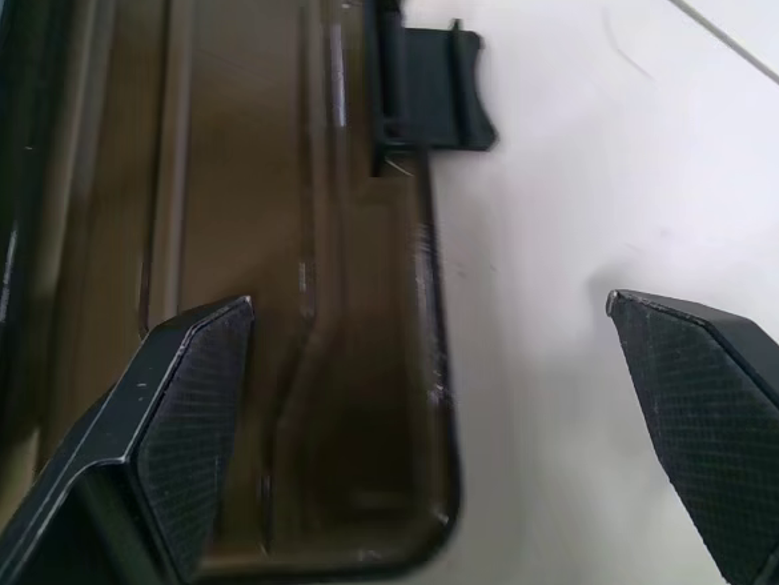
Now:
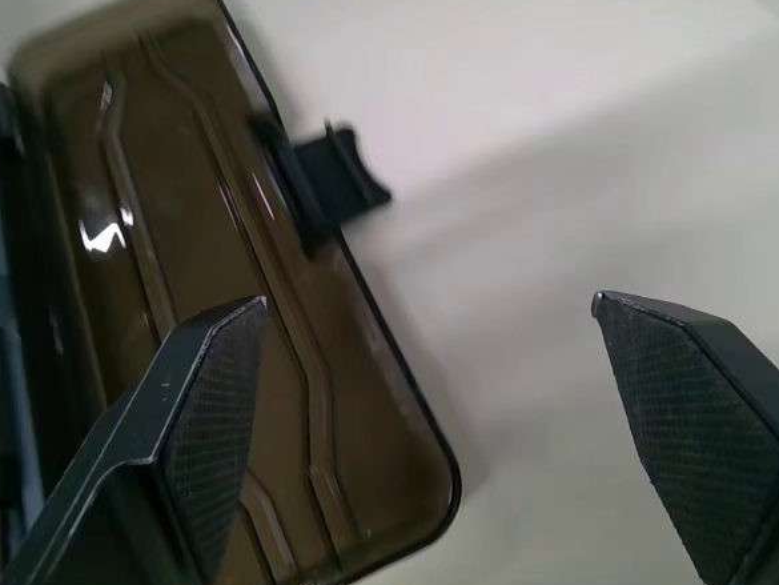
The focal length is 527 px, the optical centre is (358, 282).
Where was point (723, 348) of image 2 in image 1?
on the gripper
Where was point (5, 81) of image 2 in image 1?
out of view
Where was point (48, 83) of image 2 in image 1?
out of view
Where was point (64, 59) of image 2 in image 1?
out of view
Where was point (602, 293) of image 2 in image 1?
on the gripper
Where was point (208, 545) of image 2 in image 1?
on the gripper
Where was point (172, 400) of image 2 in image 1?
on the gripper
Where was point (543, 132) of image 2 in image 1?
out of view
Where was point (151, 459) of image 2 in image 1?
on the gripper
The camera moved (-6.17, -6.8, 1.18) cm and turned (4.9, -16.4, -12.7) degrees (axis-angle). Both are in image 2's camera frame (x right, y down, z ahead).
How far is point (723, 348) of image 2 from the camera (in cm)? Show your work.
In image 1: it moves with the camera, so can't triangulate
Depth ≈ 6.9 cm
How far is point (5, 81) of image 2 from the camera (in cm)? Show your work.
In image 1: out of view, so can't triangulate
Depth ≈ 19.6 cm
